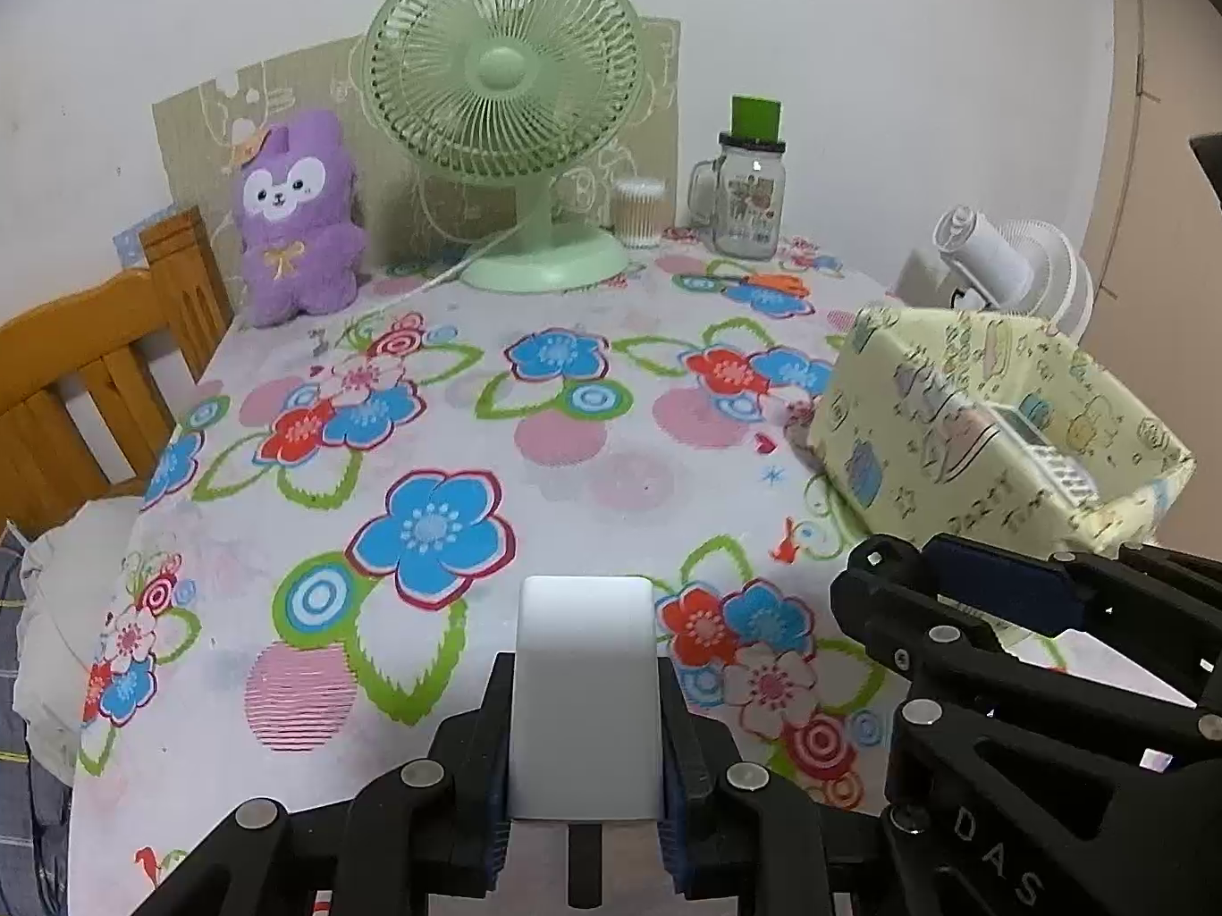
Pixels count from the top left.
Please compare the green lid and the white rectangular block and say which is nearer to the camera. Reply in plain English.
Pretty sure it's the white rectangular block.
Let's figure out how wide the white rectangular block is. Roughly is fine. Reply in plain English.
Around 1 inch across.
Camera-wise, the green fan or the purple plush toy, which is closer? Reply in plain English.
The green fan is closest.
